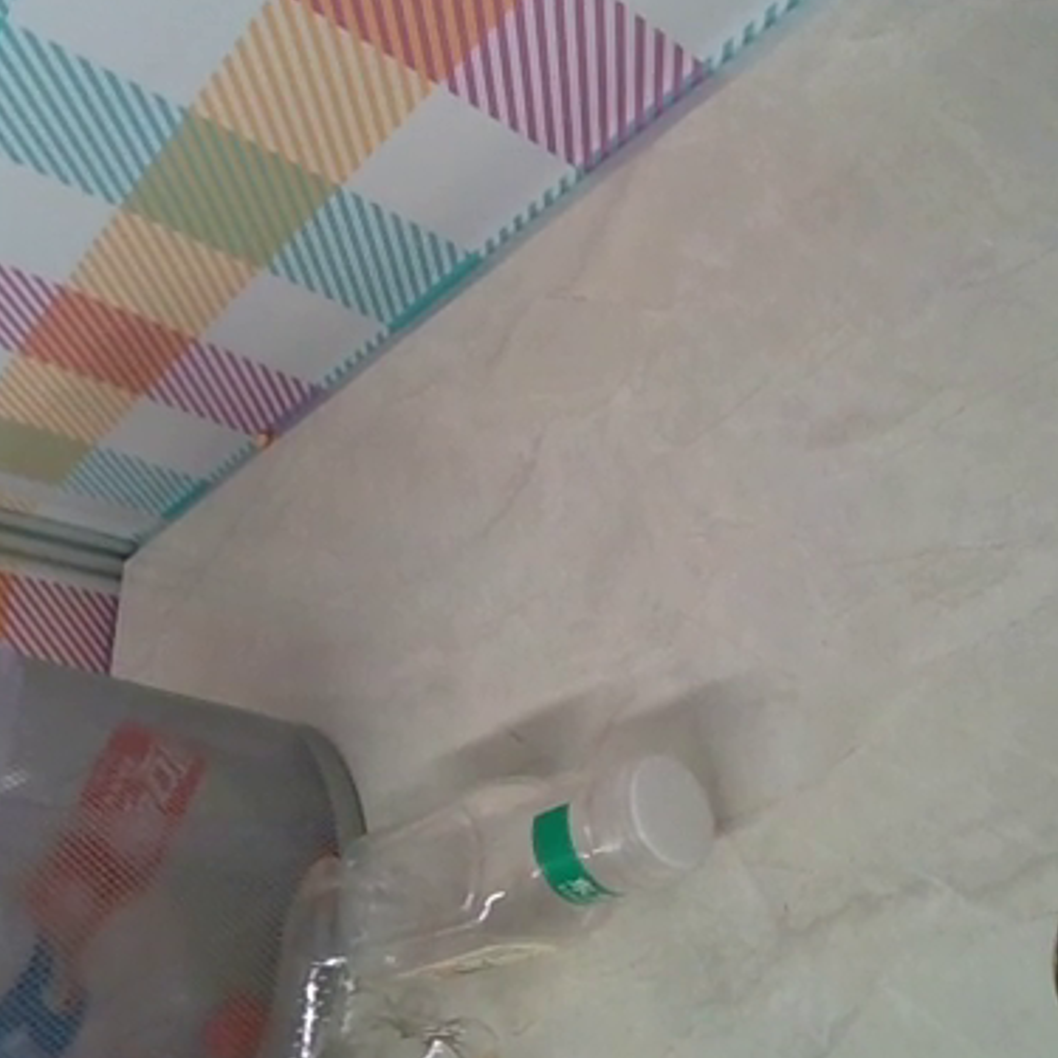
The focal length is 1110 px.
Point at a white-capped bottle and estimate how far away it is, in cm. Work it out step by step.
Pixel: (520, 867)
Opposite edges: (503, 783), (548, 949)
Span in the image = √((548 - 503)² + (949 - 783)²) = 172 px
Physical span ≈ 6.1 cm
Distance = focal length × physical span / span in the image = 1110 × 6.1 / 172 = 39.4 cm
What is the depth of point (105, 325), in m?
0.696
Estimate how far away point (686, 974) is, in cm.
37.3
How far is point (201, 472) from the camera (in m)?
0.867
